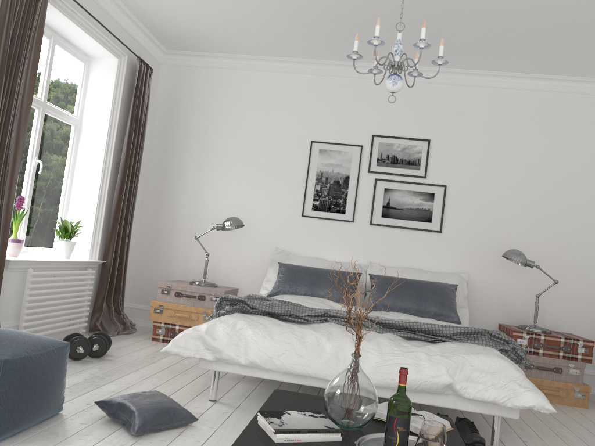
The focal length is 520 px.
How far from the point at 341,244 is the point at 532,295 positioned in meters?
1.93

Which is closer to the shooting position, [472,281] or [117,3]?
[117,3]

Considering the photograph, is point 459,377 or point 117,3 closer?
point 459,377

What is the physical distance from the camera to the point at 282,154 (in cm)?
549

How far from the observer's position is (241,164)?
555cm

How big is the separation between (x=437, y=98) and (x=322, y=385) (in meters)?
3.46

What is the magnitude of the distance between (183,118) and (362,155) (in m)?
2.01

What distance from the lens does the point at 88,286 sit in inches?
182

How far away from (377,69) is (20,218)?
9.49 feet

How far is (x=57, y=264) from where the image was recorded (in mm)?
4225

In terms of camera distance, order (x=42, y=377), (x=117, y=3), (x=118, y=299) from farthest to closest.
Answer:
(x=118, y=299), (x=117, y=3), (x=42, y=377)

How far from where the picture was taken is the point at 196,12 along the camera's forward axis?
15.3ft

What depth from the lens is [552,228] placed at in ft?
16.6

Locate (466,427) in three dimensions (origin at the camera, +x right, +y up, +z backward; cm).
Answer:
(98, -118, -297)

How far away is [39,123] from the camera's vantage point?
4.36 meters

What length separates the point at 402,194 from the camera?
5275 mm

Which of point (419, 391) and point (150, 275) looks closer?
point (419, 391)

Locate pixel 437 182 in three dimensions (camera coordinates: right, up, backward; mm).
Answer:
(1428, 411, -5243)

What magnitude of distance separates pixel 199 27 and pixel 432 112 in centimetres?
249

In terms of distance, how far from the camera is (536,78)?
513 centimetres

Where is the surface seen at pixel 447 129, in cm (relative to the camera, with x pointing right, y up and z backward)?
(153, 96, -527)

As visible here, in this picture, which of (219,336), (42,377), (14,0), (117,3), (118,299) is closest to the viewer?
(42,377)

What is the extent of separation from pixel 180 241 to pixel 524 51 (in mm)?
3854
